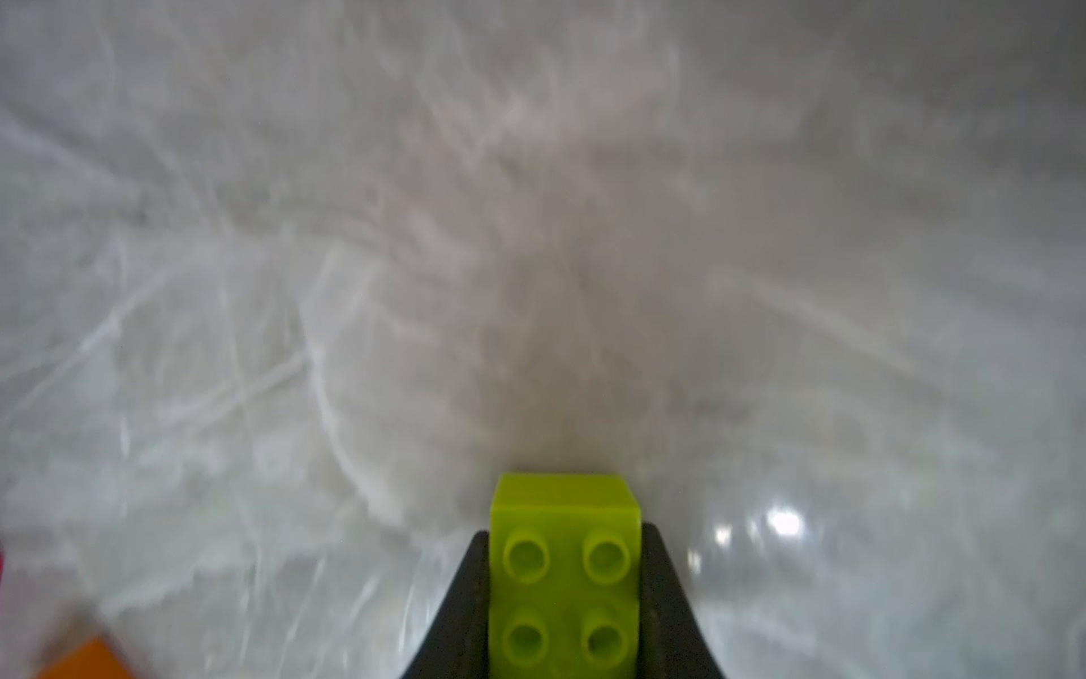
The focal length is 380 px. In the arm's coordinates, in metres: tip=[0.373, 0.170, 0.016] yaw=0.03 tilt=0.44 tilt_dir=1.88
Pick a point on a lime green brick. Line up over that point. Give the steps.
Lime green brick: at (563, 519)
Going straight down, the gripper lands at: (542, 555)
Error right in the picture ≈ 0.005 m
Error up in the picture ≈ 0.016 m
Picture right, in the arm's axes = (cos(yaw), sin(yaw)) = (cos(0.03), sin(0.03)) = (1.000, 0.030)
Picture up, in the arm's axes = (-sin(yaw), cos(yaw)) = (-0.030, 1.000)
Move = error right * picture right + error up * picture up = 0.005 * (1.000, 0.030) + 0.016 * (-0.030, 1.000) = (0.005, 0.016) m
Goal = tip + move = (0.373, 0.170) + (0.005, 0.016) = (0.378, 0.186) m
Distance to move = sqrt(0.005^2 + 0.016^2) = 0.017 m
Lined up before the move (within 0.02 m)? 0.017 < 0.02, so yes
